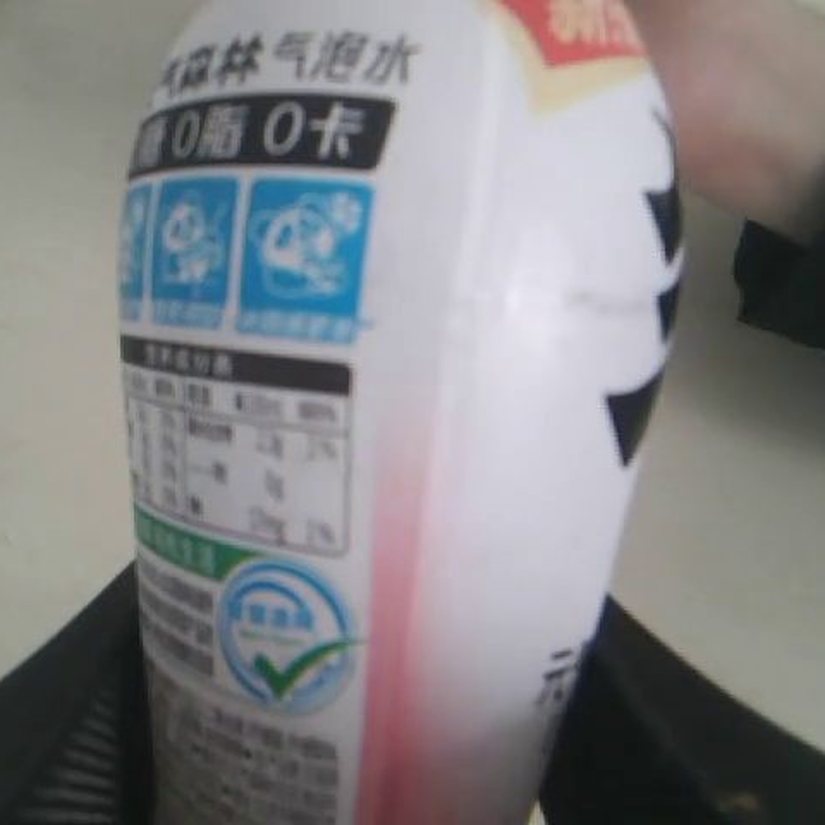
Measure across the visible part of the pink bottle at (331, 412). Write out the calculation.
Physical size: about 5.3 cm
Endpoints: (126, 412), (650, 412)
Apparent size = 650 - 126 = 524 px
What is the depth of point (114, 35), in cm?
35.4
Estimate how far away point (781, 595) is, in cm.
30.7
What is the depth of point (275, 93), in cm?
7.5
